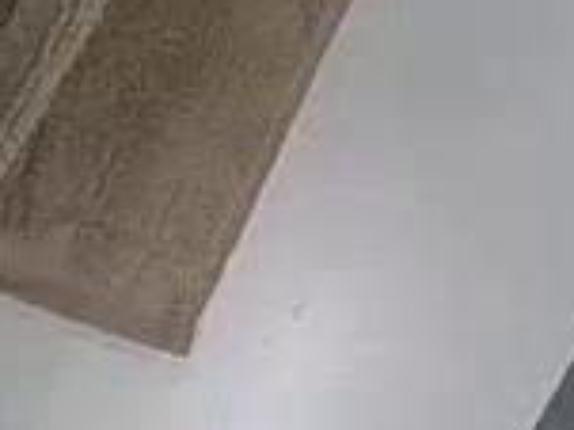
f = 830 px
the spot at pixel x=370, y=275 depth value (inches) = 14.4
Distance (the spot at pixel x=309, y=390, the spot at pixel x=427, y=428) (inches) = 2.8
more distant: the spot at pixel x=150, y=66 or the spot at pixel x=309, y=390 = spot at pixel x=309, y=390
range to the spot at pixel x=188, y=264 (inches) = 12.8
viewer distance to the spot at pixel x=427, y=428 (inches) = 15.8
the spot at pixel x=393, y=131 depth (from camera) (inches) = 13.8
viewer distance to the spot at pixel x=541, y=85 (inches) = 14.8
